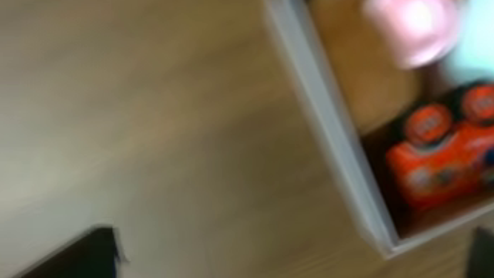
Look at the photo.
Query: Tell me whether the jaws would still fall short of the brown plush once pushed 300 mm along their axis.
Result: No
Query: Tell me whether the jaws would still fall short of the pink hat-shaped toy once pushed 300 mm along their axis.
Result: No
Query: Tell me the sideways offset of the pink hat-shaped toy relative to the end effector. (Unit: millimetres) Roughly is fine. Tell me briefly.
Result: Looks like 81 mm right.
